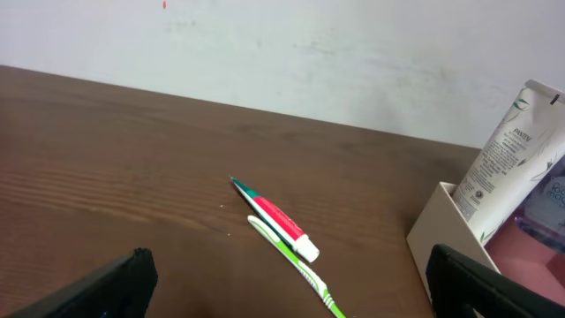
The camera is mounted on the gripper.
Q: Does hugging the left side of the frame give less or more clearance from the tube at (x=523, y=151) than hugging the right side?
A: more
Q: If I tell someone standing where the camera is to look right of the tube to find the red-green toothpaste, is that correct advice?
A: no
